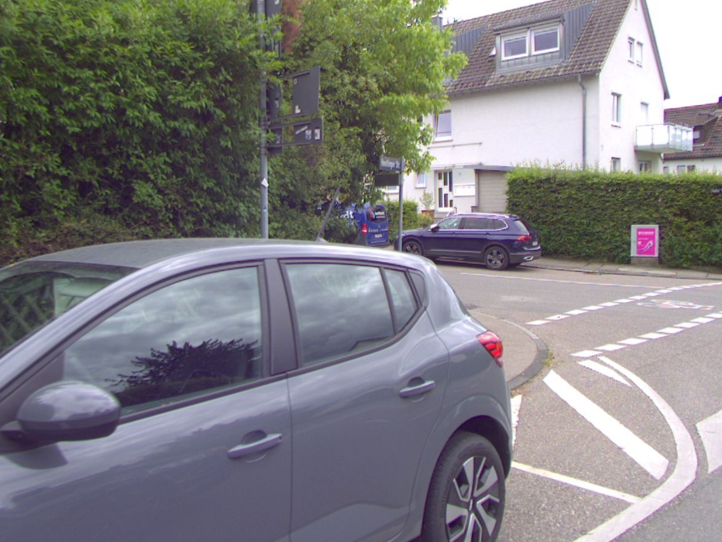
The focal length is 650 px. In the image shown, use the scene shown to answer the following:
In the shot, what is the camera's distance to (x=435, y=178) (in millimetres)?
33225

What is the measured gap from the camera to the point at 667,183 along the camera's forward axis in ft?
71.5

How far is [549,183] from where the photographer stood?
23511mm

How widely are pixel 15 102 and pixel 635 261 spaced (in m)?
21.0

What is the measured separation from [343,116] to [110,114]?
5.58 m

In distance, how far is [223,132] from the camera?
6.37 m

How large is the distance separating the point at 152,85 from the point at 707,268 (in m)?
19.9

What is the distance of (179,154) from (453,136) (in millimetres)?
27584

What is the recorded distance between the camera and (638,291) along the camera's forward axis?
51.5 feet

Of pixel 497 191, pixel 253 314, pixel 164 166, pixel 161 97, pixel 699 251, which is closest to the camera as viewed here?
pixel 253 314

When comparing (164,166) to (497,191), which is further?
(497,191)

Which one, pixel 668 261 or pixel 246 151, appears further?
pixel 668 261

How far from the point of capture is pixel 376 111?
1185cm

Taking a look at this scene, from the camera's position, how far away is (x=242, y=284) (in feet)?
8.10

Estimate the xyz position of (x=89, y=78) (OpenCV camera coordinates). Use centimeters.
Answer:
(-223, -152, 505)

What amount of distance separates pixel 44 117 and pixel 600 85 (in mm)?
27210

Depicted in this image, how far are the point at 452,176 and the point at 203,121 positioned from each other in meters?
27.1

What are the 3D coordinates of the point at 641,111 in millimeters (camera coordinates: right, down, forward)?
(13177, -7345, 32938)

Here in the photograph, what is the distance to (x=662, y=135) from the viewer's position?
105 ft

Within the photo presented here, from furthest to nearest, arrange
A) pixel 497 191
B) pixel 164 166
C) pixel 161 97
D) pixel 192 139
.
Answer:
pixel 497 191 → pixel 164 166 → pixel 192 139 → pixel 161 97

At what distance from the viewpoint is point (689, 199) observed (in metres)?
21.7

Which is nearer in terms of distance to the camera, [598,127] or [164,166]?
[164,166]

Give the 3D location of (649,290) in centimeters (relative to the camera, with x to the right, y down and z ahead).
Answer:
(644, 40, 1586)
